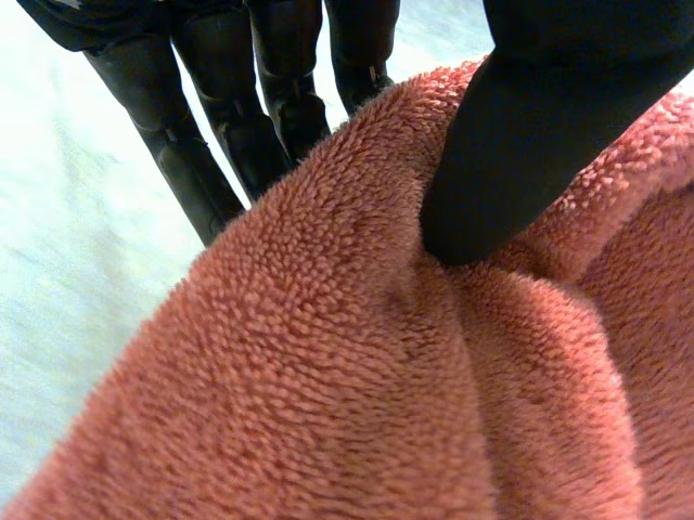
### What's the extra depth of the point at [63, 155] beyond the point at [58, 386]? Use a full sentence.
The point at [63, 155] sits deeper in the scene than the point at [58, 386], by 0.088 m.

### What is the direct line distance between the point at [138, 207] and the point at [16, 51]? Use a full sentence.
A string stretched from the point at [138, 207] to the point at [16, 51] would measure 0.269 m.

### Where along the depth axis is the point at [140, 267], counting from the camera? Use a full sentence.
From where the picture was taken, the point at [140, 267] is about 0.579 m away.

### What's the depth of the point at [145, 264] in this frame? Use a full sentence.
Along the camera's viewing axis, the point at [145, 264] is 0.584 m out.

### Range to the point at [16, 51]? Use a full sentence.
The distance from the camera to the point at [16, 51] is 0.588 m.

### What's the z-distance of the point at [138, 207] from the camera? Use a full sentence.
Relative to the camera, the point at [138, 207] sits at a depth of 0.605 m.

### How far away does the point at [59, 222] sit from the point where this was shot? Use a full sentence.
From the look of it, the point at [59, 222] is 0.544 m from the camera.

